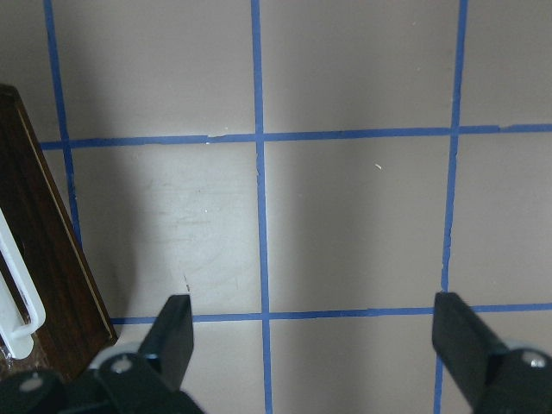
### In the approach direction, what's the distance between the fingertips and the white bar handle? A rough figure will do.
Along the tool axis, the white bar handle sits beyond the tool tip by 166 mm.

### In the wrist camera, up or down from the end effector centerline, how far is the white bar handle? A rough figure will do.
In the gripper frame, the vertical correction needed to align with the white bar handle is 109 mm down.

### The gripper needs to line up with the white bar handle; what side-to-side move does that take? A rough figure will do.
Seen from the wrist camera, the white bar handle is offset from the fingertips by 247 mm left.

